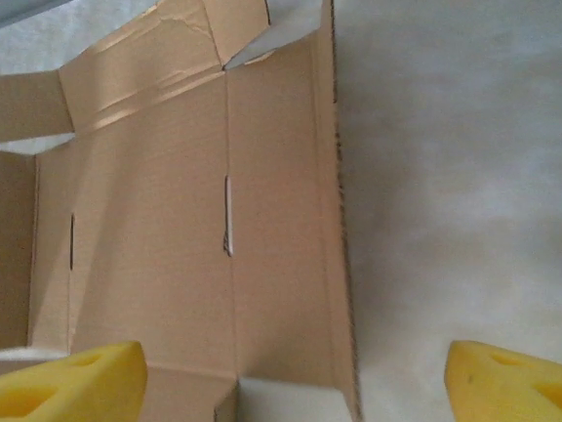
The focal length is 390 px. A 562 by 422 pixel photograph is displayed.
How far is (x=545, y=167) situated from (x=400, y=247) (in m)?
0.053

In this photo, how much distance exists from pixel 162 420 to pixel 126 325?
58mm

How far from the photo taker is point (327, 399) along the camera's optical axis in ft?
0.495

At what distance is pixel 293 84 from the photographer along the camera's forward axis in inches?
6.90

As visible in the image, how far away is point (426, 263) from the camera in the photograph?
0.440 feet

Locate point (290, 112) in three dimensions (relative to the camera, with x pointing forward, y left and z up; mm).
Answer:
(175, -4, 44)

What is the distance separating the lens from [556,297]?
0.365 ft

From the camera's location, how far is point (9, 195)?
29.6 centimetres

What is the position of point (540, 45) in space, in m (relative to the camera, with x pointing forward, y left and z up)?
(0.120, -0.084, 0.053)

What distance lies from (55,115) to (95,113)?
0.037m

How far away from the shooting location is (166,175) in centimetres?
22.0

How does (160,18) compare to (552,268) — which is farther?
(160,18)

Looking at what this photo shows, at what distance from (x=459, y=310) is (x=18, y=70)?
40.9 cm

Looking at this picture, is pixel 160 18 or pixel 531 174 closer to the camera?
pixel 531 174

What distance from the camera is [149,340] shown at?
0.215m

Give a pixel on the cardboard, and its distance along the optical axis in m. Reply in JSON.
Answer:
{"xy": [177, 221], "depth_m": 0.211}

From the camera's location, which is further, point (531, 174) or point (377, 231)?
point (377, 231)

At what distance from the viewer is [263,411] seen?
0.549 feet
